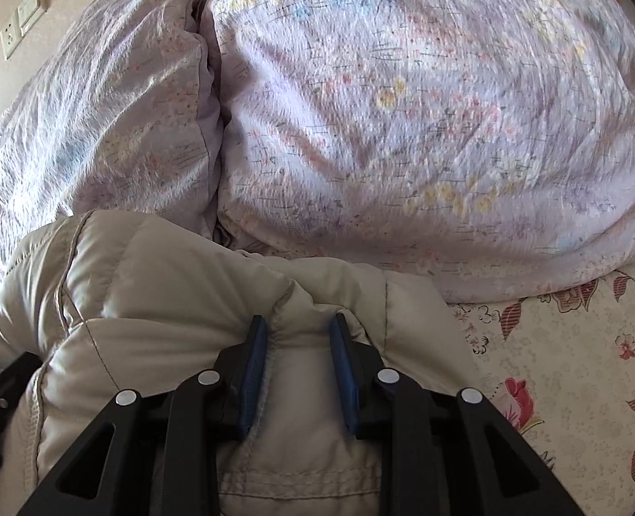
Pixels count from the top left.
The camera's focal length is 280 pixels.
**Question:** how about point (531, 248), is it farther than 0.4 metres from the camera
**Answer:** no

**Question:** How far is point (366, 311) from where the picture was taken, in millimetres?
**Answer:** 123 millimetres

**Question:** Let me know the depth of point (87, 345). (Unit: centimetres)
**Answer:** 8.7 centimetres

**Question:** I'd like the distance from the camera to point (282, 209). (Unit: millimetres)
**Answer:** 179 millimetres

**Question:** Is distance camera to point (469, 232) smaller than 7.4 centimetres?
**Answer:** no

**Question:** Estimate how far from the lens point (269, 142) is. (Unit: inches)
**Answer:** 6.7 inches

